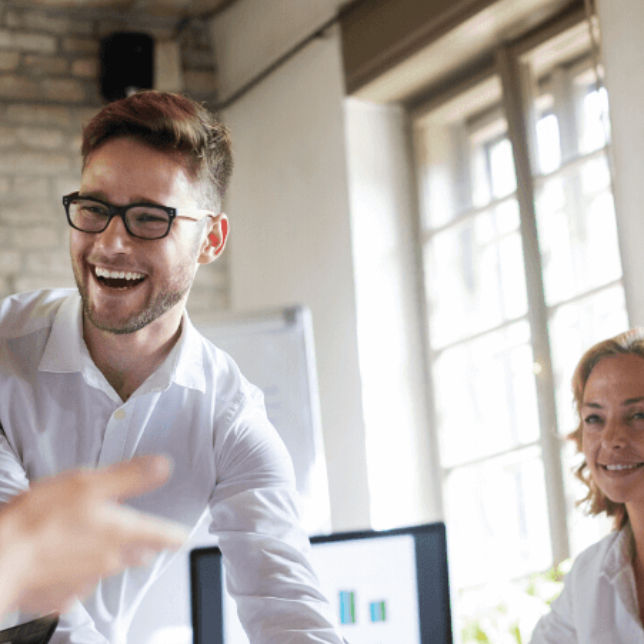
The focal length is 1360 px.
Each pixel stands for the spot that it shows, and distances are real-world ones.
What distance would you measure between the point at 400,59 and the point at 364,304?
2.97 ft

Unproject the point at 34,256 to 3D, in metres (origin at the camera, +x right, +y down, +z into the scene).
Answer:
(-1.18, -0.27, 5.60)

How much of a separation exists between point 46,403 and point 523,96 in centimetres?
312

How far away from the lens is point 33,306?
226 centimetres

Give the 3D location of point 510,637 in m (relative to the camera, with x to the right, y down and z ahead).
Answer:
(0.57, 0.95, 4.06)

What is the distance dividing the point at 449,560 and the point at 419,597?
102mm

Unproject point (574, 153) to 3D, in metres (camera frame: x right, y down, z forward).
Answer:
(0.87, -0.58, 4.73)

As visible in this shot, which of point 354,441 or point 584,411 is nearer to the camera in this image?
point 584,411

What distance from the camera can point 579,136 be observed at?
4717 mm

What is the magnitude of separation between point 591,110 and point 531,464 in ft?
4.03

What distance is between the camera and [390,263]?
5.26 m

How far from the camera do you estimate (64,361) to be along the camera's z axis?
2.17 meters

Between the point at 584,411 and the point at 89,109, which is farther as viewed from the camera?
the point at 89,109

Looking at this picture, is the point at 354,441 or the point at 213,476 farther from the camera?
the point at 354,441

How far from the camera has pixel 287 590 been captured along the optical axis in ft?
6.38

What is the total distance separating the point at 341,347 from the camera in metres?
5.19

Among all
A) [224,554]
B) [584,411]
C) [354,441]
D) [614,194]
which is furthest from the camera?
[354,441]

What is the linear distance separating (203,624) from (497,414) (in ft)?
6.90

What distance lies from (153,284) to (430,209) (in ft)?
10.5

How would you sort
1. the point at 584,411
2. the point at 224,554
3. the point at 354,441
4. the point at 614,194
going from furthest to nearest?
the point at 354,441 > the point at 614,194 > the point at 584,411 > the point at 224,554

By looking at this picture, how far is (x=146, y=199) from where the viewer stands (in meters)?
2.18

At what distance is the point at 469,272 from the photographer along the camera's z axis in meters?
5.17

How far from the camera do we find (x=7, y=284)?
5.53 meters
